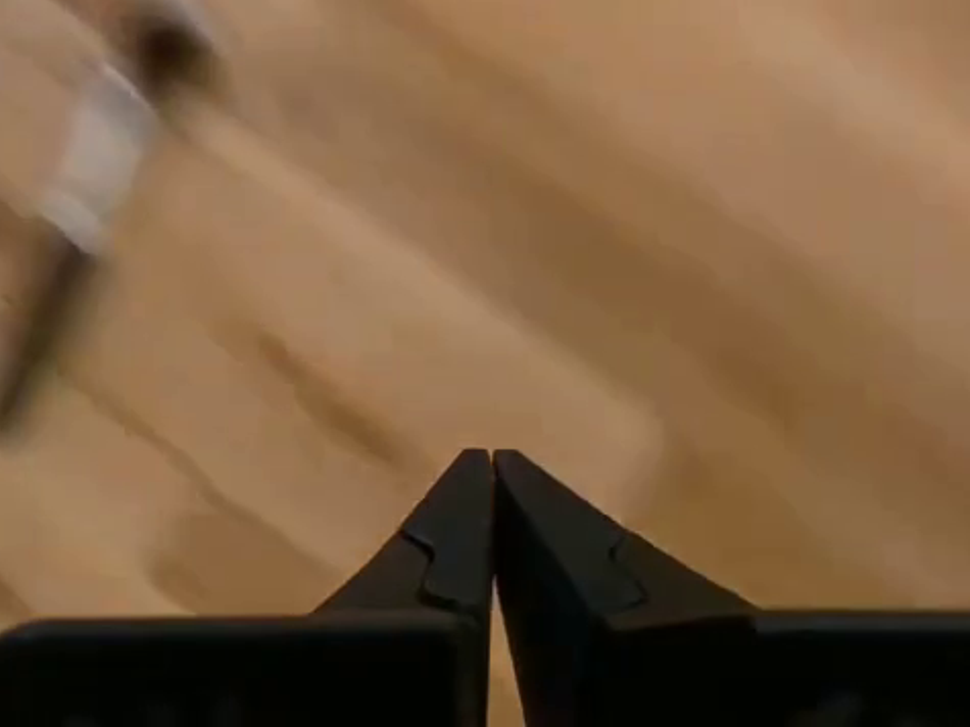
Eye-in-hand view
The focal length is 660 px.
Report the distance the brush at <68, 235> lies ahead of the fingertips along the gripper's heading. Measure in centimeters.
Still 10.0 cm.

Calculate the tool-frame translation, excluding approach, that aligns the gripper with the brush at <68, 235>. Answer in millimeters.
It's 122 mm left and 22 mm up.

